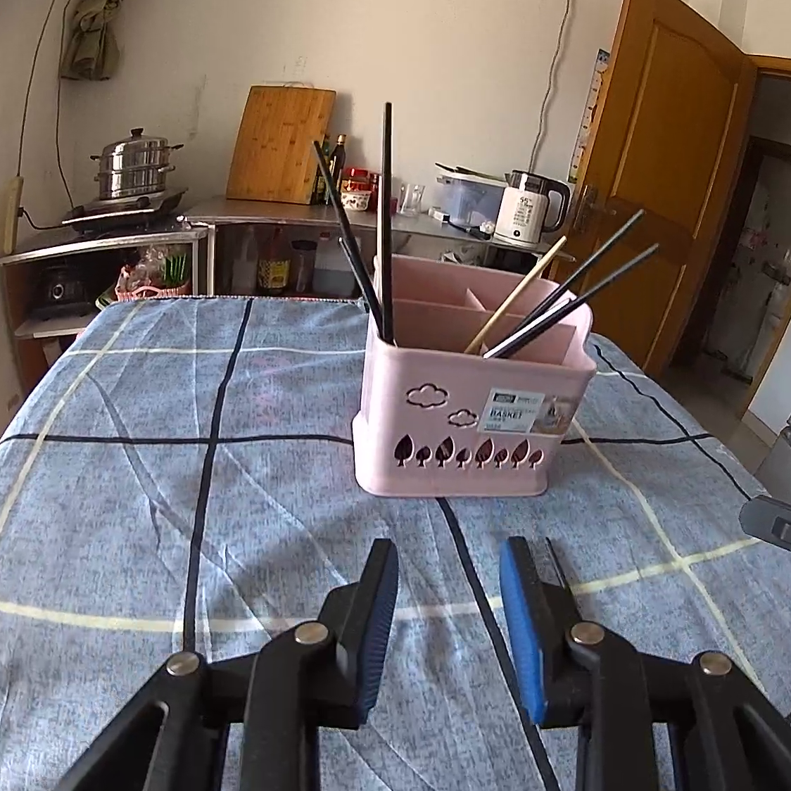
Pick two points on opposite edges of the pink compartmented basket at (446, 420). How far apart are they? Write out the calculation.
True span ≈ 17.3 cm
Edges: (458, 495), (493, 270)
Span in pixels = √((493 - 458)² + (495 - 270)²) = 228 px
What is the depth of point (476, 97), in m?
1.262
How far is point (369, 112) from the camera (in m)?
1.210
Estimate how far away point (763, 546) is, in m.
0.322
